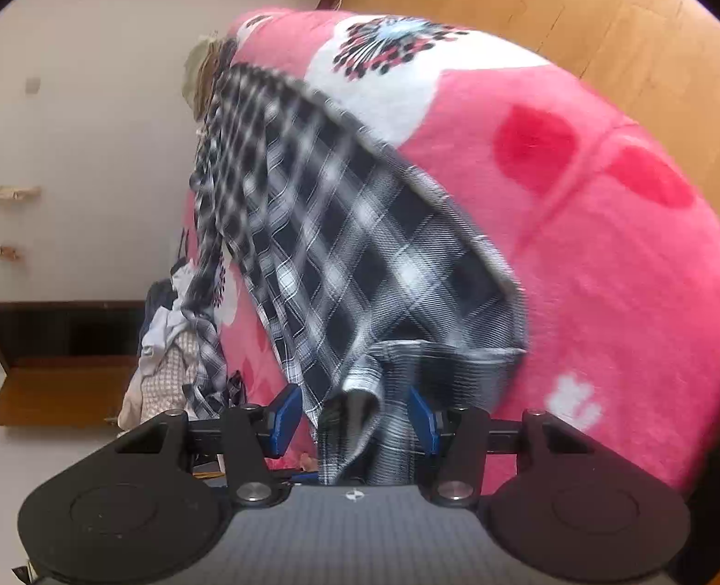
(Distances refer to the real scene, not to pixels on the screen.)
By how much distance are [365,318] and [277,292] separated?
0.164 m

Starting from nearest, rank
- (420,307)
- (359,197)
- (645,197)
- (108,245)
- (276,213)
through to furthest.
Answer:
1. (645,197)
2. (420,307)
3. (359,197)
4. (276,213)
5. (108,245)

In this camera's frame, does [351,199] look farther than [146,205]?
No

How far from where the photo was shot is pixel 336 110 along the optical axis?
0.283m

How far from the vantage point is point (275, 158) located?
37.3cm

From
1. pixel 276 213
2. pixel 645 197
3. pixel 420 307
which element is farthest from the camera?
pixel 276 213

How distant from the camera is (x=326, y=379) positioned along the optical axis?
11.60 inches

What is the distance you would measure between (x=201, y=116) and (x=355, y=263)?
77.5 centimetres

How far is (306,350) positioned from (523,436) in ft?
0.854

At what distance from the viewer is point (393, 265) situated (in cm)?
22.9

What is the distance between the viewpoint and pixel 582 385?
0.457 ft

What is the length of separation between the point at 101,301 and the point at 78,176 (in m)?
0.913

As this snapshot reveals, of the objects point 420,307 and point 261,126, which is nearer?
point 420,307

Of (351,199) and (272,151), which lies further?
(272,151)

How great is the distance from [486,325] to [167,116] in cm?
185.8

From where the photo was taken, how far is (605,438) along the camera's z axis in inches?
4.98

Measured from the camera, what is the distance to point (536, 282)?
0.524 ft

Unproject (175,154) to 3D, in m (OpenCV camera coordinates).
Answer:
(-0.987, -0.754, 1.569)

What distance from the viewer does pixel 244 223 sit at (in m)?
0.478

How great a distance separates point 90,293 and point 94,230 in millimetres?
489

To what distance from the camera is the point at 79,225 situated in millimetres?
1454

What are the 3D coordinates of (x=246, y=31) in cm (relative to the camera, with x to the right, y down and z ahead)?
(-25.8, -60.6, 59.8)

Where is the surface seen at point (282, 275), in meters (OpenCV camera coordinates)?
(-0.080, -0.018, 0.351)
